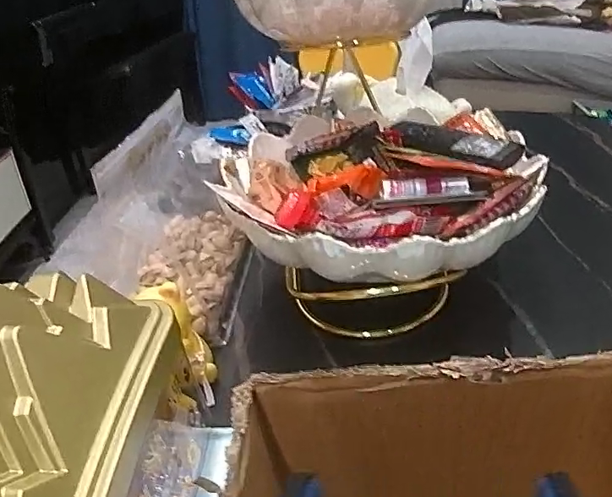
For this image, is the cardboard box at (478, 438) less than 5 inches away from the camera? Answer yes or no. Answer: no
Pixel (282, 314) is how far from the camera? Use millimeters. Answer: approx. 466 millimeters
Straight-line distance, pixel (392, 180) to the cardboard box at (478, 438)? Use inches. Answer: approx. 9.3 inches
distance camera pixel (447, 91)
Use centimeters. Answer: approx. 172.1 centimeters
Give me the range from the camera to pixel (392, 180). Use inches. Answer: approx. 15.2 inches
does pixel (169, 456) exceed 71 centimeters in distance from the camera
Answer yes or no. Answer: no
